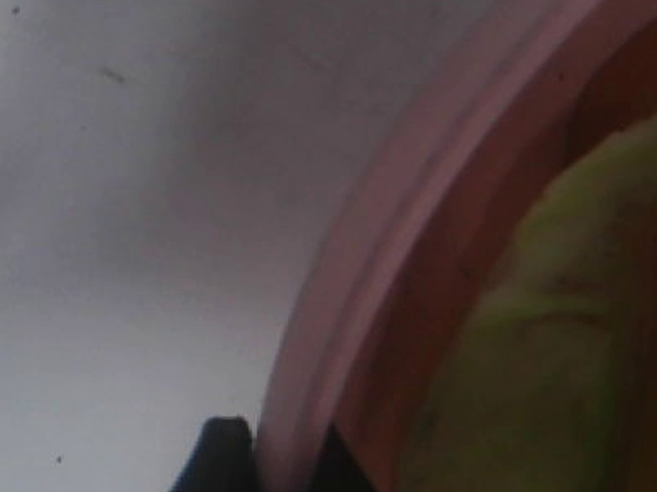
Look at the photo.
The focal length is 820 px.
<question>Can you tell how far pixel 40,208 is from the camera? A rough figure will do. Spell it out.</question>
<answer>Eighteen centimetres.</answer>
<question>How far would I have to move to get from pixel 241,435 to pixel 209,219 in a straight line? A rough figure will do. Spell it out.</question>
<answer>Nine centimetres.</answer>
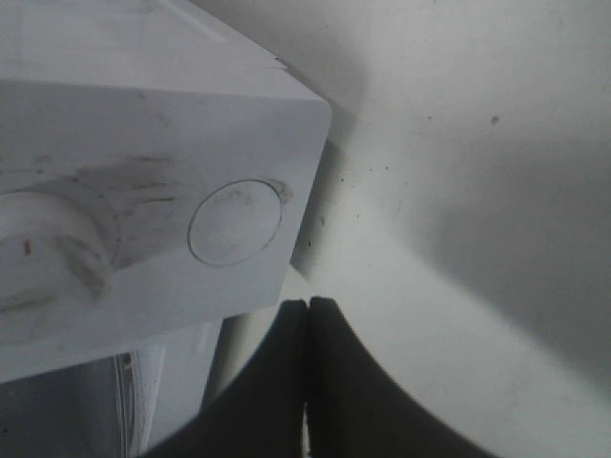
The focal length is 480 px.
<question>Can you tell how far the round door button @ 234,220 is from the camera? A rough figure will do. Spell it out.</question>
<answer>Sixteen centimetres.</answer>
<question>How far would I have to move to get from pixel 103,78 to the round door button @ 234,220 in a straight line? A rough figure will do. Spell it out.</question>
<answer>Six centimetres.</answer>
